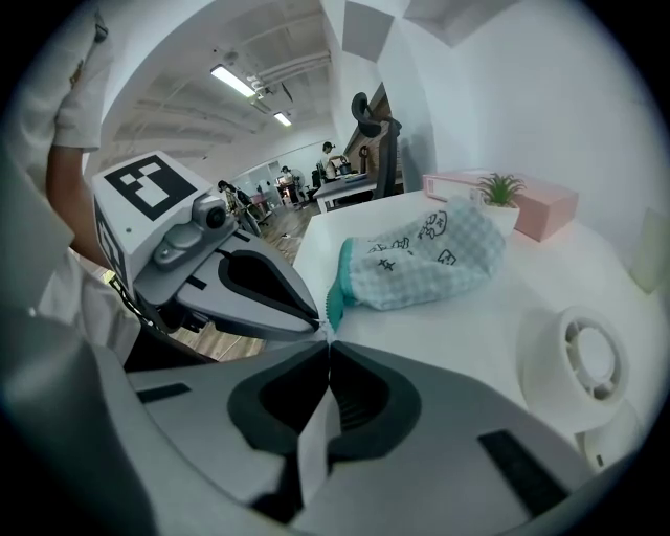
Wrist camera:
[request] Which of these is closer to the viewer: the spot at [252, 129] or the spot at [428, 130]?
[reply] That would be the spot at [428, 130].
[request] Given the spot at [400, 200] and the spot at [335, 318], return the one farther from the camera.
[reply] The farther one is the spot at [400, 200].
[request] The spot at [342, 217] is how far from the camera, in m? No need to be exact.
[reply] It's roughly 0.41 meters from the lens.
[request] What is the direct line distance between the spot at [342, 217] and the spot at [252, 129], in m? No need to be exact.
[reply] It's about 4.91 meters.
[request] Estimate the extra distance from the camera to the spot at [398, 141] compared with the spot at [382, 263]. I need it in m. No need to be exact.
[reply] About 0.57 meters further away.
